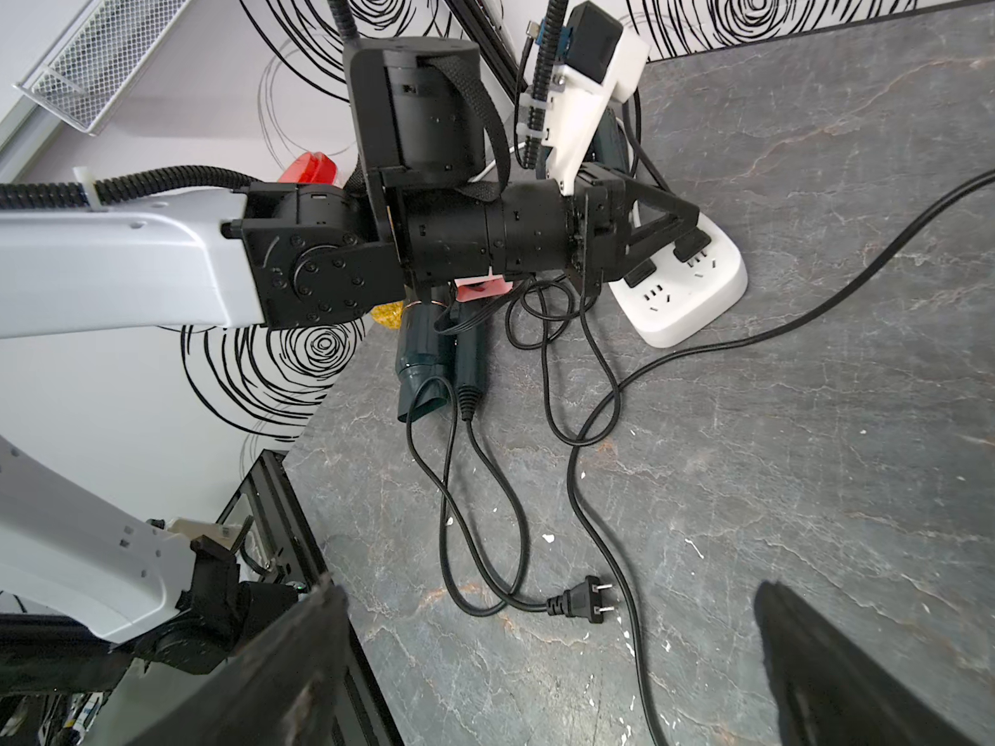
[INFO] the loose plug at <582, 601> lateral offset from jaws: right by 1.9 cm
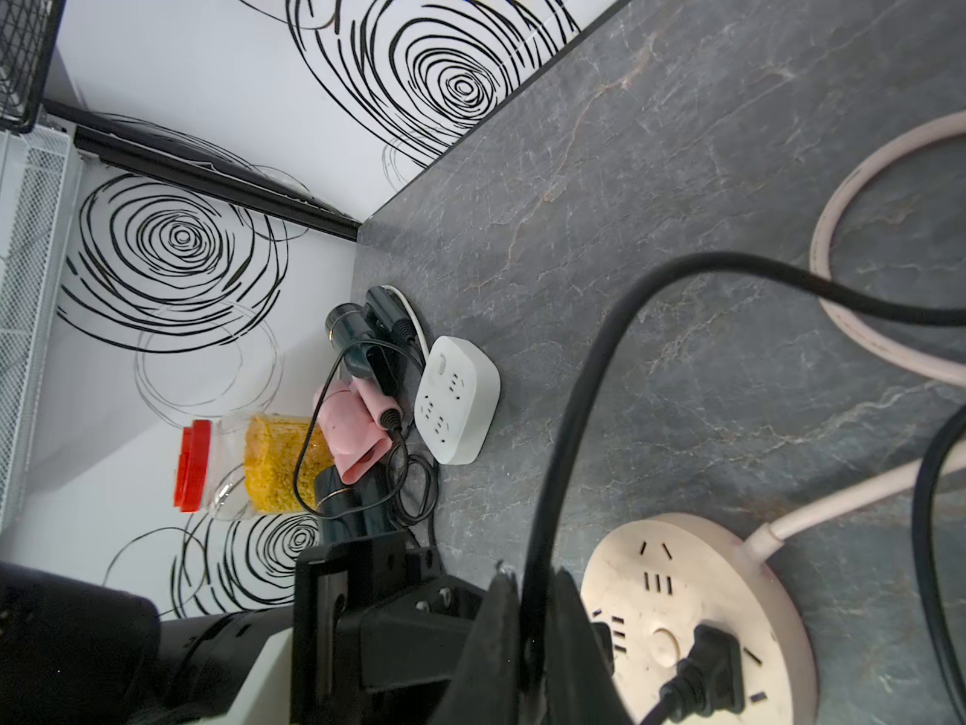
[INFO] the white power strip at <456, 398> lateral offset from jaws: left by 7.0 cm
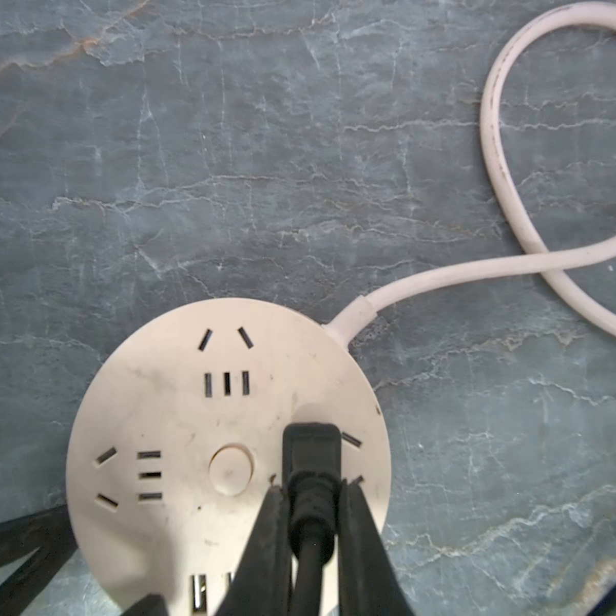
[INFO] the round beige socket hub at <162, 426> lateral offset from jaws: left by 5.1 cm
